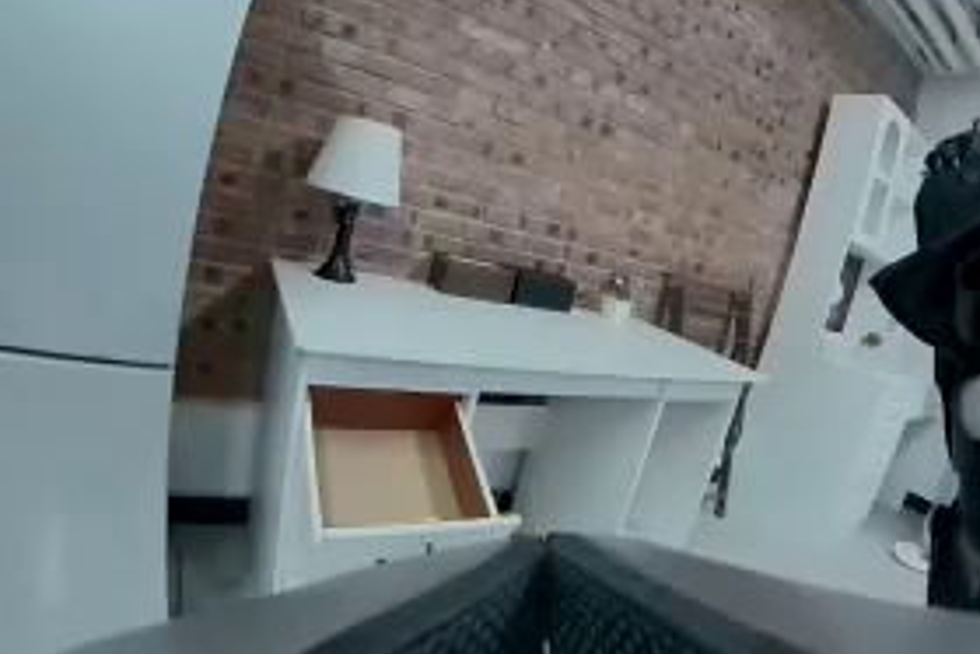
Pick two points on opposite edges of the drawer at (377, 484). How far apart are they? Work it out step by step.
Physical span ≈ 30.1 cm
Opposite edges: (309, 484), (484, 484)
Apparent span = 484 − 309 = 175 px
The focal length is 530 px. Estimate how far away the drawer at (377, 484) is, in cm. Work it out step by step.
Distance from the camera = focal length × physical span ÷ apparent span = 530 × 30.1 ÷ 175 = 91.2 cm
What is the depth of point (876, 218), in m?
2.21
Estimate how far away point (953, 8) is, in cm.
208.1
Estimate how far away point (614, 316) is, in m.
1.68
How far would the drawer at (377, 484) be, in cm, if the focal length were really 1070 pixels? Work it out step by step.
Distance from the camera = focal length × physical span ÷ apparent span = 1070 × 30.1 ÷ 175 = 184.0 cm
